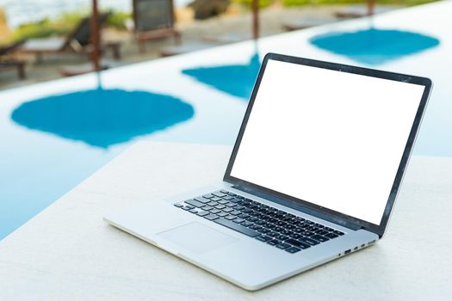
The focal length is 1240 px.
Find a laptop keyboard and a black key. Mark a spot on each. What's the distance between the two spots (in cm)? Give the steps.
Laptop keyboard: pixel (260, 221), depth ≈ 192.5 cm
Black key: pixel (237, 227), depth ≈ 190.2 cm
Difference in the image plane ≈ 3.7 cm
Depth difference = 192.5 - 190.2 = 2.3 cm
Total distance = sqrt(difference in the image plane^2 + depth difference^2) = sqrt(3.7^2 + 2.3^2) = 4.4 cm
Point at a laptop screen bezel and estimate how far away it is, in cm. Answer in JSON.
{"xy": [402, 163], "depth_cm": 187.8}
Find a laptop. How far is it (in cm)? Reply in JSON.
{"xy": [295, 175], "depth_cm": 202.9}
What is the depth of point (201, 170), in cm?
227.5
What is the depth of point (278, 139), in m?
2.10
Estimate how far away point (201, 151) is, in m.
2.41
